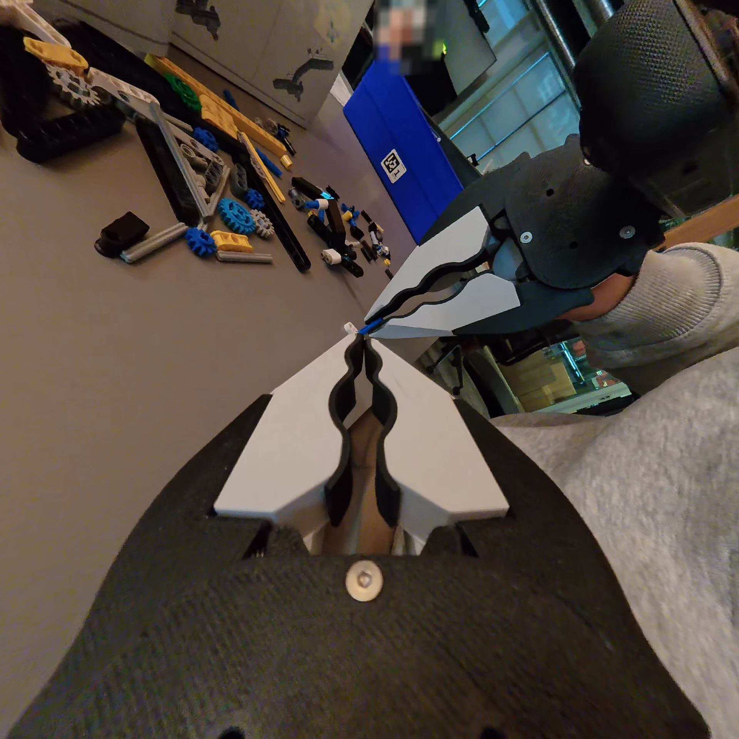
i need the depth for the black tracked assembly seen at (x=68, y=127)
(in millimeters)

Somewhere near 121 millimeters.

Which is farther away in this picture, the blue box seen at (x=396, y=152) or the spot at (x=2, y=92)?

I'd go with the blue box seen at (x=396, y=152).

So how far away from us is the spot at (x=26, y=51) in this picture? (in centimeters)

Somewhere near 11.9 centimeters.

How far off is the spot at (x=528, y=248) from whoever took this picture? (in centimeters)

The depth is 16.4 centimeters.

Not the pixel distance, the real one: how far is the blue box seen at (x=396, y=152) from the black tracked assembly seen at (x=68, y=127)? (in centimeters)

They're about 48.8 centimeters apart.

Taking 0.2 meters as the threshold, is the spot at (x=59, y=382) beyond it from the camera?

No

